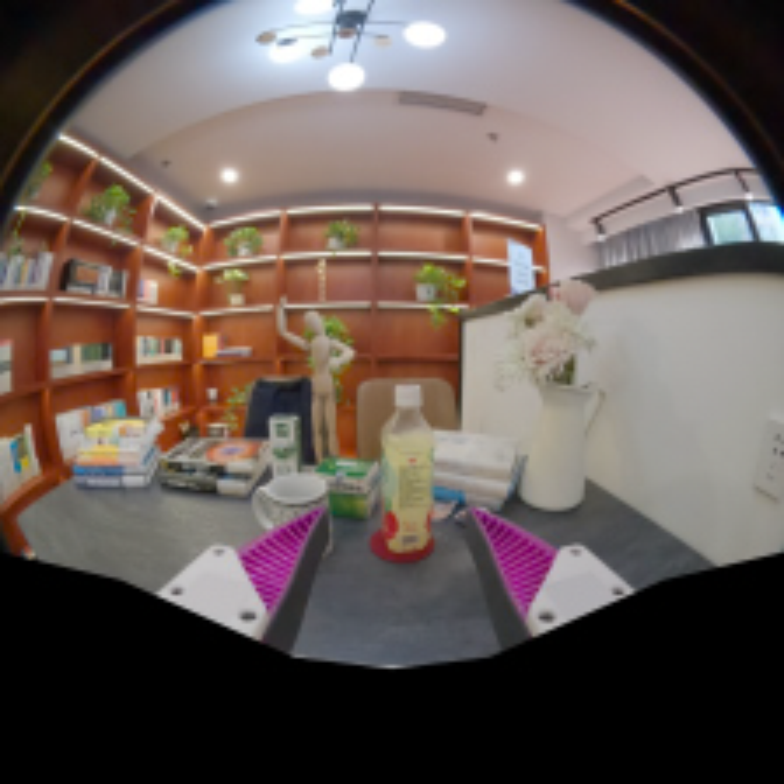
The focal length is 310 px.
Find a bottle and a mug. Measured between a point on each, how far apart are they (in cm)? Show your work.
Bottle: at (404, 533), depth ≈ 33.9 cm
Mug: at (281, 509), depth ≈ 31.6 cm
Gap in the image plane ≈ 14.5 cm
Depth gap = 33.9 − 31.6 = 2.3 cm
Total distance = √(gap in the image plane² + depth gap²) = √(14.5² + 2.3²) = 14.7 cm
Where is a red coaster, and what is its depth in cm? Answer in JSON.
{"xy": [376, 544], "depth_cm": 37.8}
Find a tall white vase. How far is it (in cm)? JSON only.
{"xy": [554, 474], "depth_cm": 42.3}
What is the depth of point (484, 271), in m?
2.55
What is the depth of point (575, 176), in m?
1.62
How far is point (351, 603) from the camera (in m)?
0.26
